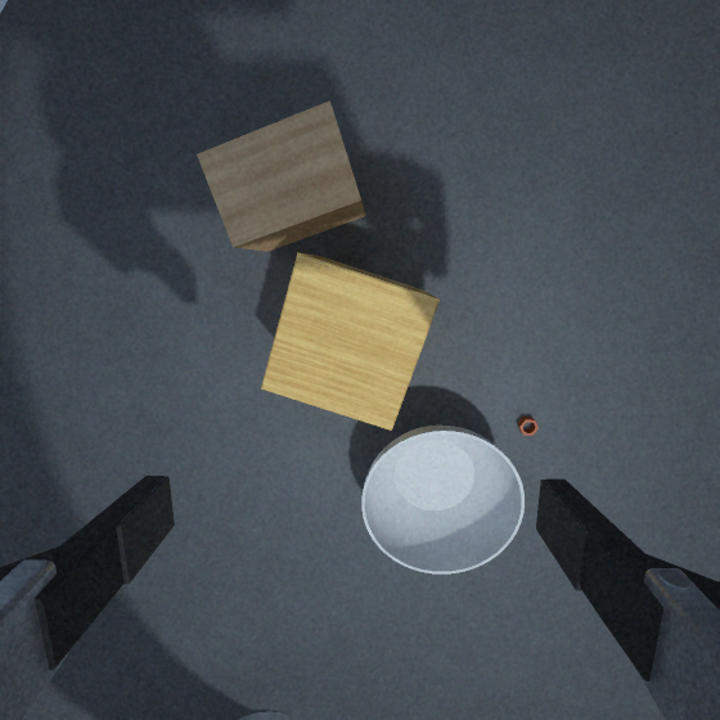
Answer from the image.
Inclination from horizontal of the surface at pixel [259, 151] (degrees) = 0
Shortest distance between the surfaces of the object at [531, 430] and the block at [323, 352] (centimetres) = 8.0
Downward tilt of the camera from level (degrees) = 76
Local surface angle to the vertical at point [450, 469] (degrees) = 90
